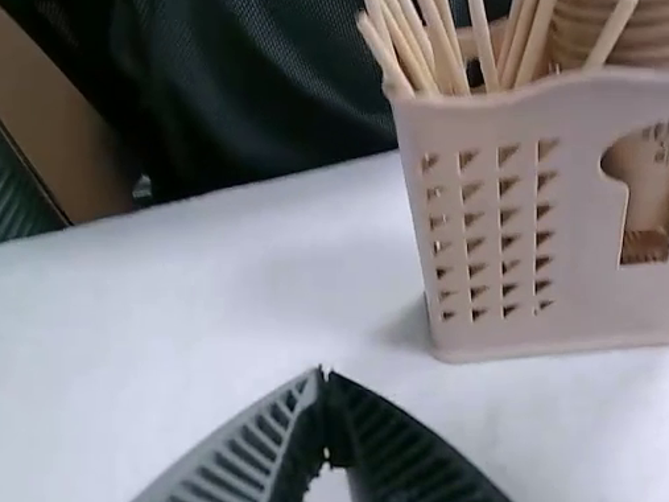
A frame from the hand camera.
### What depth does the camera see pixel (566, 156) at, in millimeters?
222

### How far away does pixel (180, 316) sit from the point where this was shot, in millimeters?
362

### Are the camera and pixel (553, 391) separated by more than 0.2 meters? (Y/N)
Y

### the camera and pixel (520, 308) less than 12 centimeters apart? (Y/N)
N

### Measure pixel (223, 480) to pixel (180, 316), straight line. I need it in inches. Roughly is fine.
11

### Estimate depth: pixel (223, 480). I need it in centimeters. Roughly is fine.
10

